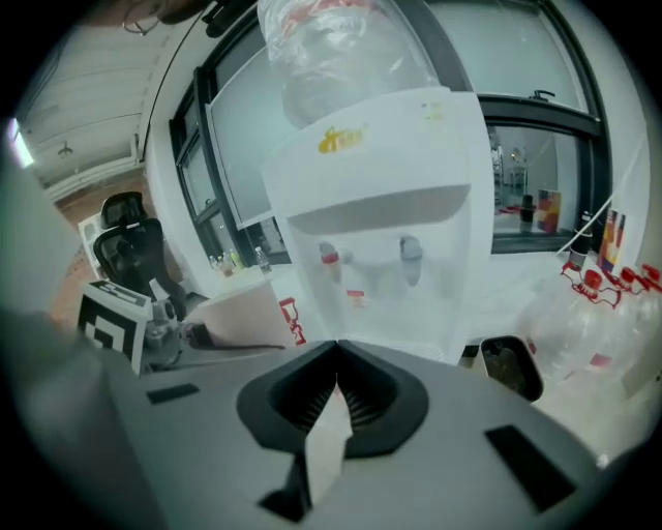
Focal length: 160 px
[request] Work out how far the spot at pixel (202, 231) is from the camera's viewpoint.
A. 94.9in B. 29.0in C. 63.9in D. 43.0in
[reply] C
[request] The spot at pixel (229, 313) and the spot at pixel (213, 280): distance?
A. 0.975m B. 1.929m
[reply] B
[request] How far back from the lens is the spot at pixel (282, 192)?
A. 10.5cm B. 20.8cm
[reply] B
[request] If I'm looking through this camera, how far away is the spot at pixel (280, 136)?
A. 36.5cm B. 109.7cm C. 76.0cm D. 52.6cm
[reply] C
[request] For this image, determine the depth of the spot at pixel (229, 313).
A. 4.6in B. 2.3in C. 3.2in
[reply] A
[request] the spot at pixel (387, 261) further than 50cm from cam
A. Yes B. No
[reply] B
